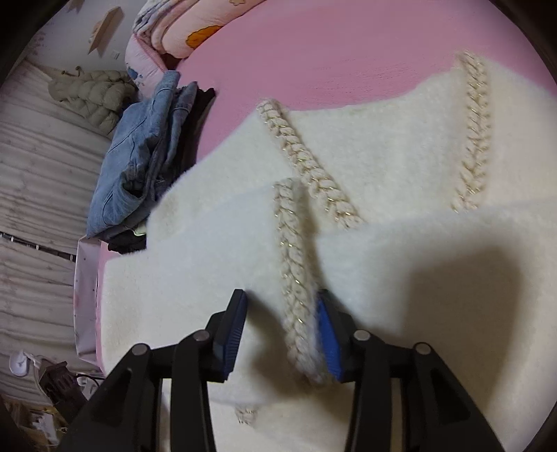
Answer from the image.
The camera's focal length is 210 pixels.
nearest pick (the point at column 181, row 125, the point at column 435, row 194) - the point at column 435, row 194
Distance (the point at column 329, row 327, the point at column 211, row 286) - 0.111 m
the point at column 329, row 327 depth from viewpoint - 0.089 m
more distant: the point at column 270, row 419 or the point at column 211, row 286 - the point at column 211, row 286
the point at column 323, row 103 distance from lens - 0.167 m
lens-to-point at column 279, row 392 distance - 0.120 m
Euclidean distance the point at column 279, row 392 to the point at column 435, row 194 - 0.159 m
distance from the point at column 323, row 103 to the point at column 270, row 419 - 0.271 m
